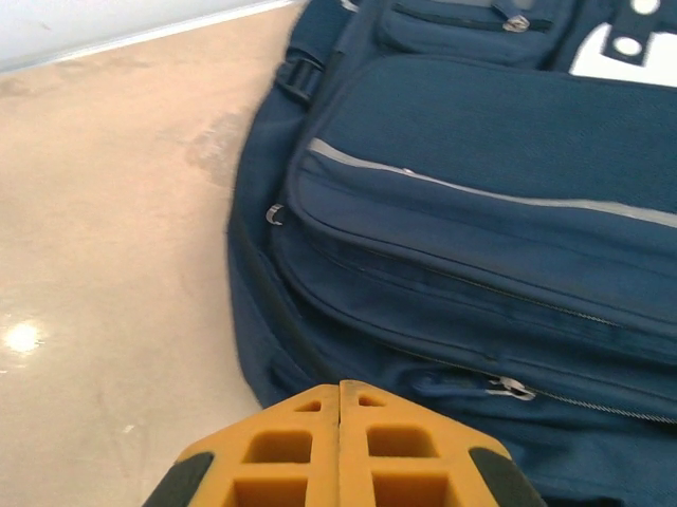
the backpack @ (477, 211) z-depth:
17cm
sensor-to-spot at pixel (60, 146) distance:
30cm
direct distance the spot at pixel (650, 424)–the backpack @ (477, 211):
10cm
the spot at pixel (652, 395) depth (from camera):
15cm
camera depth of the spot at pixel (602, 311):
15cm
